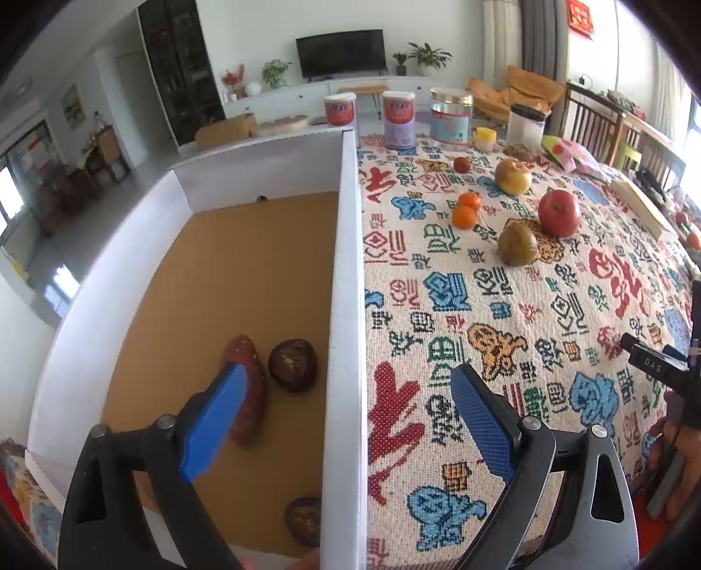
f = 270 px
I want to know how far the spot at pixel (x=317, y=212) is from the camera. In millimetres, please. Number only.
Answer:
368
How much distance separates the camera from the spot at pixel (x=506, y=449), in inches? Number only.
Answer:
2.4
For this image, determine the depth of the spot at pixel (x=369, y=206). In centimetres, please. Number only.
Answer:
37.4
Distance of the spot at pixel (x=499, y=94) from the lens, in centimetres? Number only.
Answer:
154.8
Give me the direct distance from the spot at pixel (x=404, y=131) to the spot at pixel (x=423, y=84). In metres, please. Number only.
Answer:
2.502
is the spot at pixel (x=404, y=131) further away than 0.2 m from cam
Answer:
yes
